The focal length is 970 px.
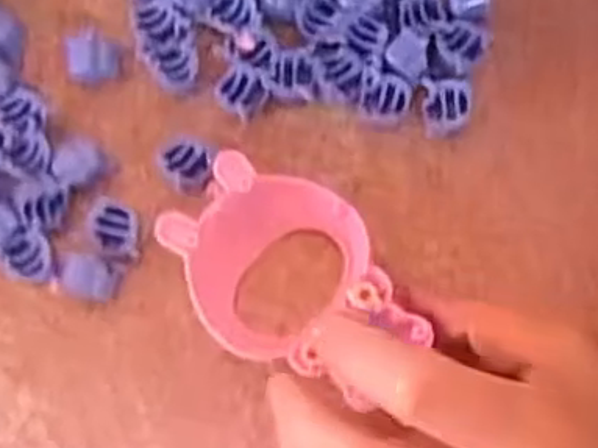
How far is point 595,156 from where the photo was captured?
0.352 metres

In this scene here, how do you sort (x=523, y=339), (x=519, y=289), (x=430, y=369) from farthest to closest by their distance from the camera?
(x=519, y=289) > (x=523, y=339) > (x=430, y=369)

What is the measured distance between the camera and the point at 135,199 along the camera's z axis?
352 mm

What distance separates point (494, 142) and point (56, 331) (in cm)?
17.0

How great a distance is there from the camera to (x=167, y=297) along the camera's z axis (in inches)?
13.38

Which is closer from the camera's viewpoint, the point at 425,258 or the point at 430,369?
the point at 430,369

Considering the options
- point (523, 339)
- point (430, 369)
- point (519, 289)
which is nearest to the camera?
point (430, 369)

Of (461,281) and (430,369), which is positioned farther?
(461,281)

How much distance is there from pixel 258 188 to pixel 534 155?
10.4 cm

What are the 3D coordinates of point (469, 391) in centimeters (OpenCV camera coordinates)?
(4.6, 4.5, 25.9)

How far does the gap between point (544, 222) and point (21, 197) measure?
0.607 ft

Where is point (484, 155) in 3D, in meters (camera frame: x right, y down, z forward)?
(0.068, -0.025, 0.355)

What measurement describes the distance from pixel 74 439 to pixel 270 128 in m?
0.129

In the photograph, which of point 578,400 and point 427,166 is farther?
point 427,166

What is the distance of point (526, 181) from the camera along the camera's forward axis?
0.352 m

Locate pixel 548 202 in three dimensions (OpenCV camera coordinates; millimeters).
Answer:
(90, -8, 349)

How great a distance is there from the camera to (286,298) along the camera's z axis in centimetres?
34.5

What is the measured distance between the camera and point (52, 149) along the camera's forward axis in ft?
1.147

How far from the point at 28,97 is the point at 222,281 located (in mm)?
103

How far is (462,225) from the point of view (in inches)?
13.64

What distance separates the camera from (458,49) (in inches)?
13.88

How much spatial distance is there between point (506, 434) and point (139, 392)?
0.441ft

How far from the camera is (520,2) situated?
36.6 centimetres
